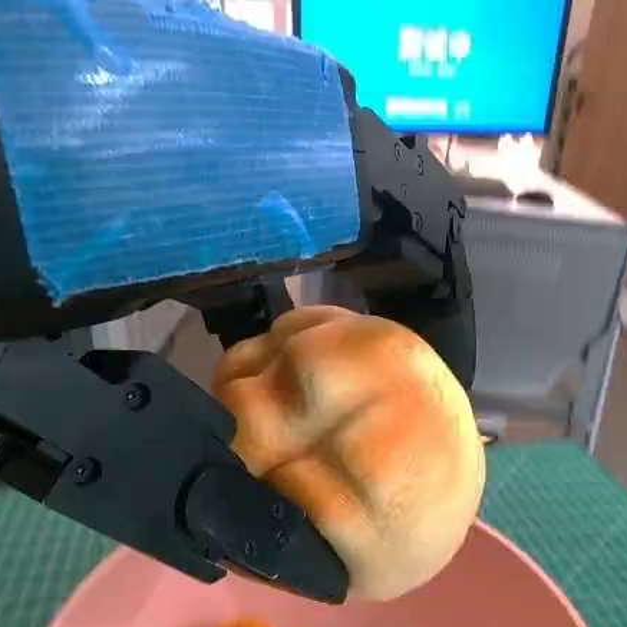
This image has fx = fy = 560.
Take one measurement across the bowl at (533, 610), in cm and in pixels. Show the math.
Actual span ≈ 18.9 cm
Edge pixels: (63, 605), (571, 605)
Apparent span = 571 - 63 = 508 px
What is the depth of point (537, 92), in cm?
103.2
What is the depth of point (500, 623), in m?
0.249
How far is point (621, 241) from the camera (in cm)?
91.4
